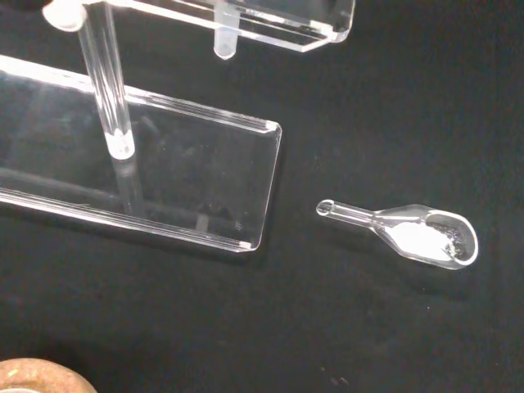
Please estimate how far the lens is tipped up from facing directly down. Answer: 25 deg.
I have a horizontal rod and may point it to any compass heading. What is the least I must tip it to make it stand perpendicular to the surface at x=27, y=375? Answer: 82 deg.
